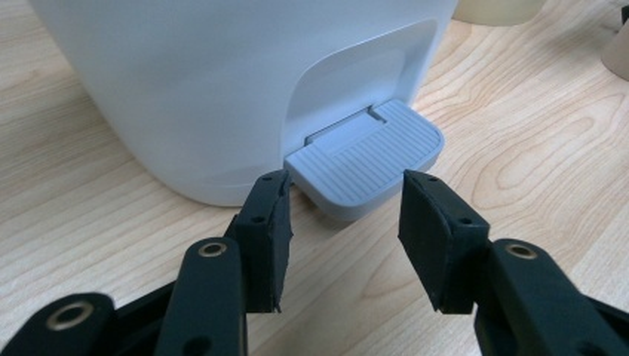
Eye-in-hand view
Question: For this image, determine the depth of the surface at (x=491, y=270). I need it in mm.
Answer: 64 millimetres

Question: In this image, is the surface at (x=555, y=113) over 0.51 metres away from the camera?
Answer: no

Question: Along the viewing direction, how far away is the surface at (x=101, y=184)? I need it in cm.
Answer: 15.4 centimetres

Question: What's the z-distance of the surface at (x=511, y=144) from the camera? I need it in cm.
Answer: 19.1 centimetres

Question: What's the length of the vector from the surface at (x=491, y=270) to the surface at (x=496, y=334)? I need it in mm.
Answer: 12 millimetres

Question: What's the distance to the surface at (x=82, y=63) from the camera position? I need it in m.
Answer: 0.101 metres

